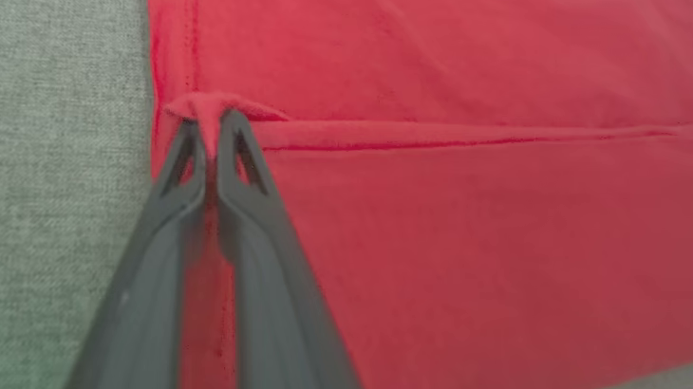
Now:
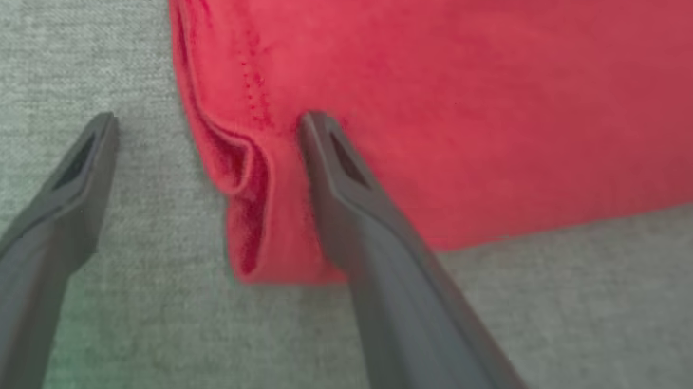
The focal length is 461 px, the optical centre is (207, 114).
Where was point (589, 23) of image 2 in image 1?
[499, 223]
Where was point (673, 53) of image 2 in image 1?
[561, 253]
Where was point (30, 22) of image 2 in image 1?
[13, 207]
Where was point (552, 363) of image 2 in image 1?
out of view
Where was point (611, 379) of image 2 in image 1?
out of view
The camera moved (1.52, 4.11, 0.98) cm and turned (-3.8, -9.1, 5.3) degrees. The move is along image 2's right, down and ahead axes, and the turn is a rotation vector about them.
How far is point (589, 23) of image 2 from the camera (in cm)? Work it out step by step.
In image 1: (499, 223)
Lens distortion: too large to triangulate
Depth: about 12.2 cm
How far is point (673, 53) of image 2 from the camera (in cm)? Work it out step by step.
In image 1: (561, 253)
Lens distortion: too large to triangulate
Depth: about 11.9 cm
